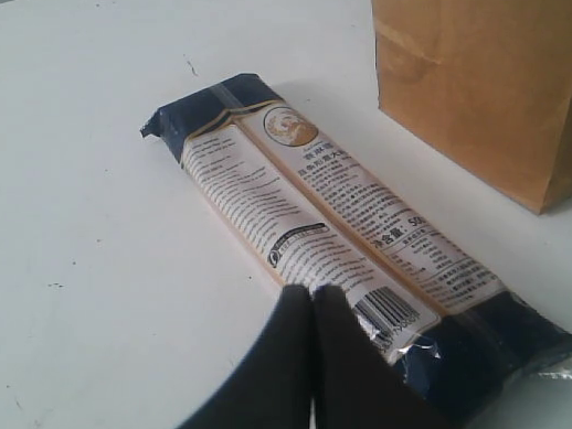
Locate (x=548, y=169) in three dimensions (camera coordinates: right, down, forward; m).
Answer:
(0.134, -0.023, 0.275)

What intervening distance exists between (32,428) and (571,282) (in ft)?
0.858

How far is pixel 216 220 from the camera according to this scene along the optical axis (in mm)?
332

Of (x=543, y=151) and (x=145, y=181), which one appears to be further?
(x=145, y=181)

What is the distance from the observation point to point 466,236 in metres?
0.298

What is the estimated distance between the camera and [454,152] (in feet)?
1.103

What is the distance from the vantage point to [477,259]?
0.286m

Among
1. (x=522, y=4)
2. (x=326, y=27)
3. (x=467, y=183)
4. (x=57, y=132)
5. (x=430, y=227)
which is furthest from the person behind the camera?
(x=326, y=27)

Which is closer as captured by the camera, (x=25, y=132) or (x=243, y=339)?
(x=243, y=339)

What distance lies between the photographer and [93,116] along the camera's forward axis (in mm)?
430

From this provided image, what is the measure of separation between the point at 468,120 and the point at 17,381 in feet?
0.889

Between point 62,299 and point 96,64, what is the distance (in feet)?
0.863

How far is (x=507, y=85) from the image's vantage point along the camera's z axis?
267 mm

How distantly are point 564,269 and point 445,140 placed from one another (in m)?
0.105

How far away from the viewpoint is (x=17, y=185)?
1.245 feet

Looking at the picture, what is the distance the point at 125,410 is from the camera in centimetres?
25.5

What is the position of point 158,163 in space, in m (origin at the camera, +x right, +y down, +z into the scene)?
(-0.088, -0.035, 0.377)

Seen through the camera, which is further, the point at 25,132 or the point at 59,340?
the point at 25,132

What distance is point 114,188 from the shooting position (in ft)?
1.198

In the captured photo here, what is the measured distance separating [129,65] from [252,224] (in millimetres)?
260

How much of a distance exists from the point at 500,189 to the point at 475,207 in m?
0.020

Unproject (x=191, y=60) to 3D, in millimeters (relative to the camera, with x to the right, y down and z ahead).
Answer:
(-83, -136, 475)

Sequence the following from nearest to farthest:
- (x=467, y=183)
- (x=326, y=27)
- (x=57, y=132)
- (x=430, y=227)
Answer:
(x=430, y=227)
(x=467, y=183)
(x=57, y=132)
(x=326, y=27)
